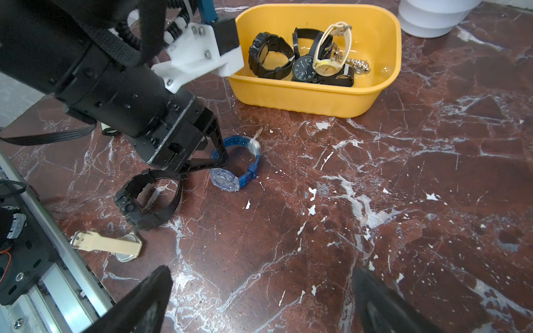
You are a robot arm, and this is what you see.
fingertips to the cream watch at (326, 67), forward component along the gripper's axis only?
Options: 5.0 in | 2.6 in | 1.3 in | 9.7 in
9.7 in

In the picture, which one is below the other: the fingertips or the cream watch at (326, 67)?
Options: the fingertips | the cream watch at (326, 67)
the fingertips

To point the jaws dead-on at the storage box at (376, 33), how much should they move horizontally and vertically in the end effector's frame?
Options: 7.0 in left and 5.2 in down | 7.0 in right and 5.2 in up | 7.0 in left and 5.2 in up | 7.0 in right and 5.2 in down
7.0 in right and 5.2 in up

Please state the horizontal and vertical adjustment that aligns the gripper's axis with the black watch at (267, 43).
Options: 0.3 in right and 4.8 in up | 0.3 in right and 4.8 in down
0.3 in right and 4.8 in up

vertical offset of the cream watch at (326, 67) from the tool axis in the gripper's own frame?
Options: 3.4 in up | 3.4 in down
3.4 in up

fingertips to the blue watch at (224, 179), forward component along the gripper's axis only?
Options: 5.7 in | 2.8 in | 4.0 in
5.7 in

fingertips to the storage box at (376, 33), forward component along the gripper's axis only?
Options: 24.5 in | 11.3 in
11.3 in

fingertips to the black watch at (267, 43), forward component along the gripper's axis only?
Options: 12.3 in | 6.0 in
12.3 in

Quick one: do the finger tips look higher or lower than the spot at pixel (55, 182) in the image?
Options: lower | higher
lower

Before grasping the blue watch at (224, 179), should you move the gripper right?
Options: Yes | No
No

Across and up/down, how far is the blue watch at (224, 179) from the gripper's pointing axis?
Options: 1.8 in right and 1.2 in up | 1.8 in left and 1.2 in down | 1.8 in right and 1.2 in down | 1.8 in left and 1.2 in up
1.8 in left and 1.2 in down

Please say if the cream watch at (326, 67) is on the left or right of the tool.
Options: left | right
right

